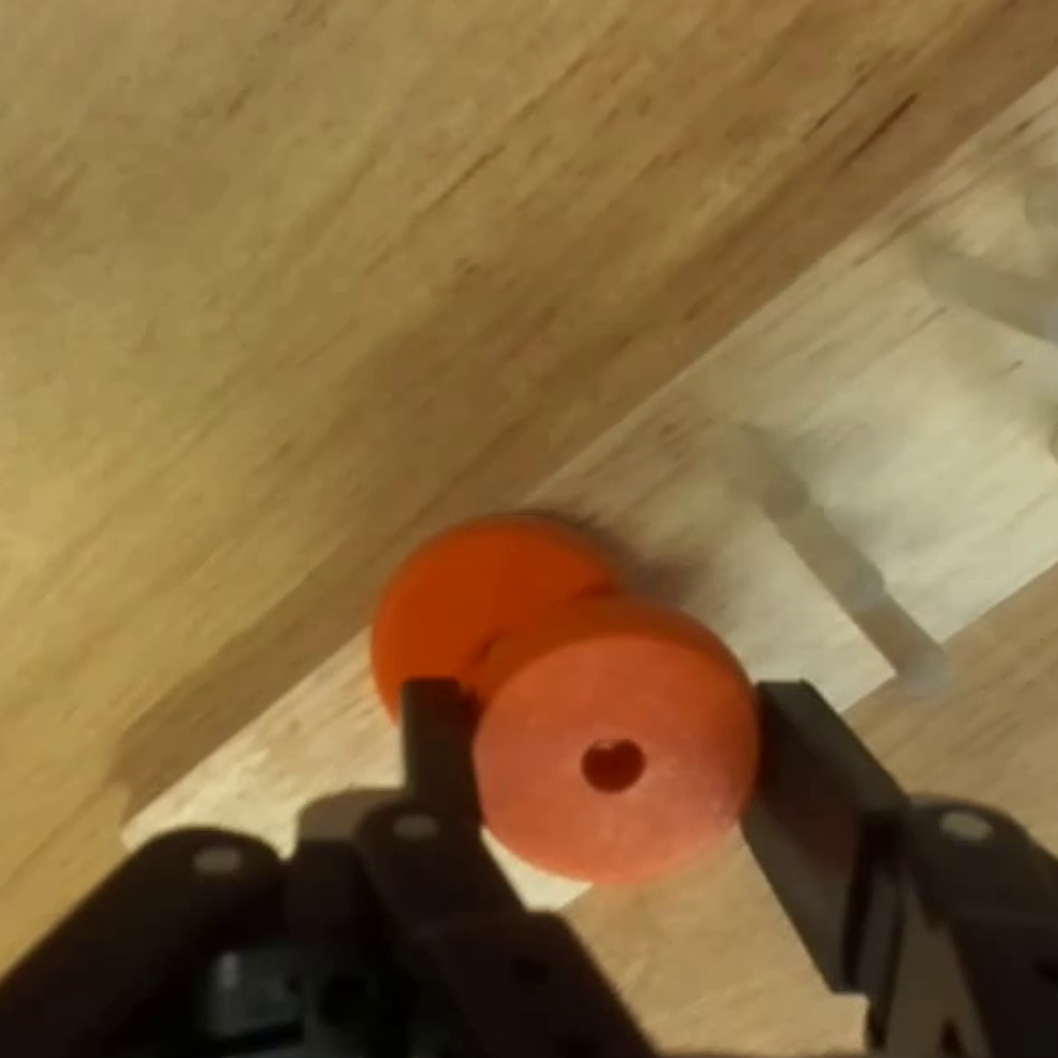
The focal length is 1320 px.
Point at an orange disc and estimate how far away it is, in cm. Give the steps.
Location: (615, 738)
Edge pixels: (616, 597), (616, 880)
Apparent size = 880 - 597 = 283 px
Physical size ~ 3.5 cm
Distance = focal length * physical size / apparent size = 1320 * 3.5 / 283 = 16.3 cm
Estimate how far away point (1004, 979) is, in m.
0.096
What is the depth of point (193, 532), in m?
0.197
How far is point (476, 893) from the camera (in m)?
0.113
